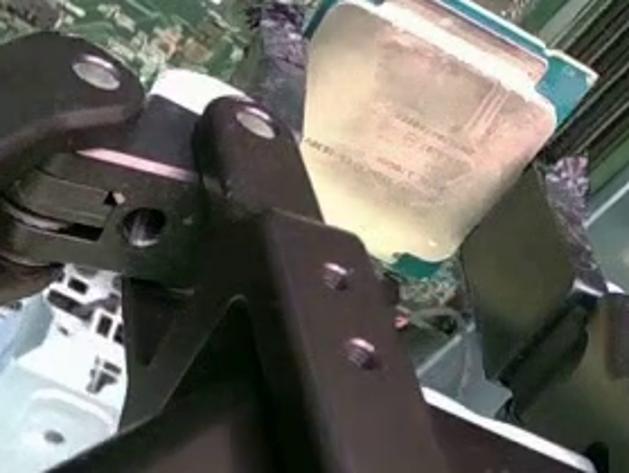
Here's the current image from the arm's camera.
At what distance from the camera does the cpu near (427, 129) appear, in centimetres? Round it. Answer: Approximately 15 cm
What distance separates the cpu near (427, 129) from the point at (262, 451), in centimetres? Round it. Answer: Approximately 8 cm
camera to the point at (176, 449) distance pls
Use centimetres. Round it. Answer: Approximately 7 cm
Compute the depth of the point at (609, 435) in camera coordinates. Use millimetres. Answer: Approximately 97 mm
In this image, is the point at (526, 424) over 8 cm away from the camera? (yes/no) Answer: Yes
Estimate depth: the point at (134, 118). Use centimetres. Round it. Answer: Approximately 11 cm
